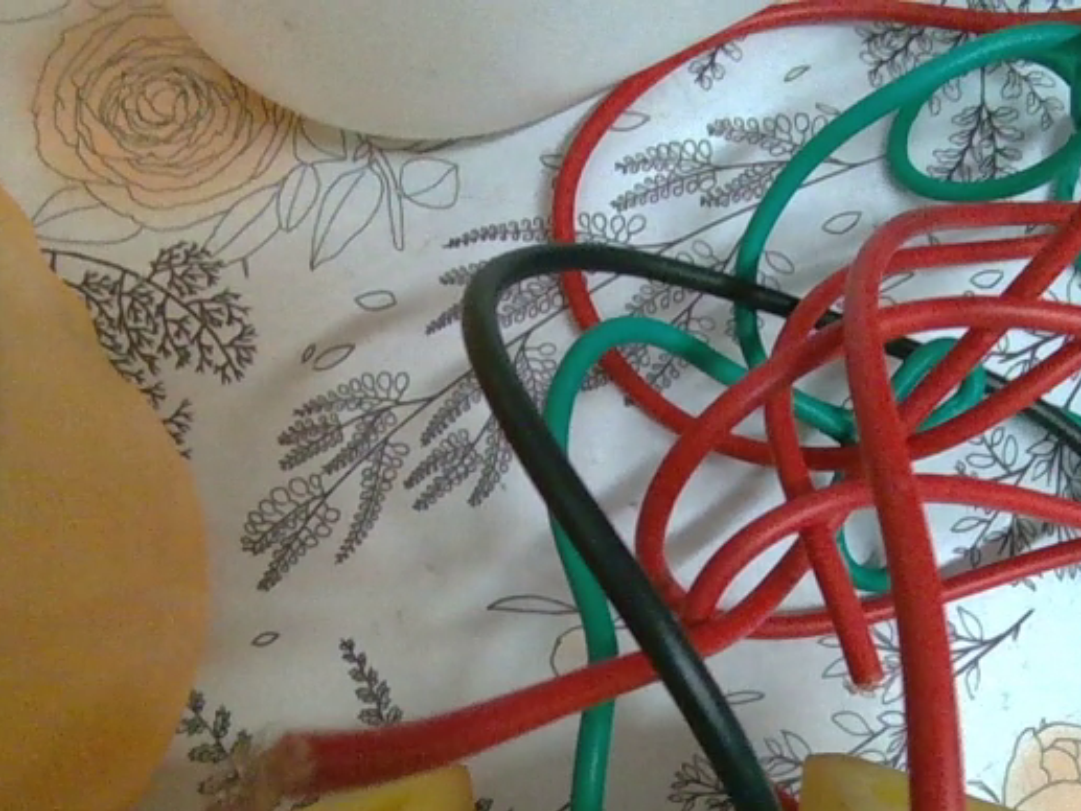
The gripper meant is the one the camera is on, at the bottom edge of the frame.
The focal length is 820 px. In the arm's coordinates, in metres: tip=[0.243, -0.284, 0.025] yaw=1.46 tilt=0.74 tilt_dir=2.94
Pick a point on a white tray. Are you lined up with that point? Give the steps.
White tray: pixel (427, 42)
Spot straight below the gripper: (631, 795)
Gap right in the image ≈ -0.026 m
Gap up in the image ≈ 0.088 m
Image right, in the arm's axes = (cos(yaw), sin(yaw)) = (cos(1.46), sin(1.46)) = (0.111, 0.994)
Image up, in the arm's axes = (-sin(yaw), cos(yaw)) = (-0.994, 0.111)
Move = gap right · image right + gap up · image up = -0.026 · (0.111, 0.994) + 0.088 · (-0.994, 0.111) = (-0.090, -0.016) m
Target = tip + move = (0.243, -0.284) + (-0.090, -0.016) = (0.153, -0.300) m
Length of the move = √((-0.090)² + (-0.016)²) = 0.091 m
Lined up (within 0.02 m)? 0.091 ≥ 0.02, so no
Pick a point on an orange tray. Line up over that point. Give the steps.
Orange tray: pixel (51, 628)
Spot straight below the gripper: (631, 795)
Gap right in the image ≈ -0.052 m
Gap up in the image ≈ 0.016 m
Image right, in the arm's axes = (cos(yaw), sin(yaw)) = (cos(1.46), sin(1.46)) = (0.111, 0.994)
Image up, in the arm's axes = (-sin(yaw), cos(yaw)) = (-0.994, 0.111)
Move = gap right · image right + gap up · image up = -0.052 · (0.111, 0.994) + 0.016 · (-0.994, 0.111) = (-0.022, -0.050) m
Target = tip + move = (0.243, -0.284) + (-0.022, -0.050) = (0.221, -0.334) m
Length of the move = √((-0.022)² + (-0.050)²) = 0.055 m
Lined up to begin with (within 0.02 m)? 0.055 ≥ 0.02, so no
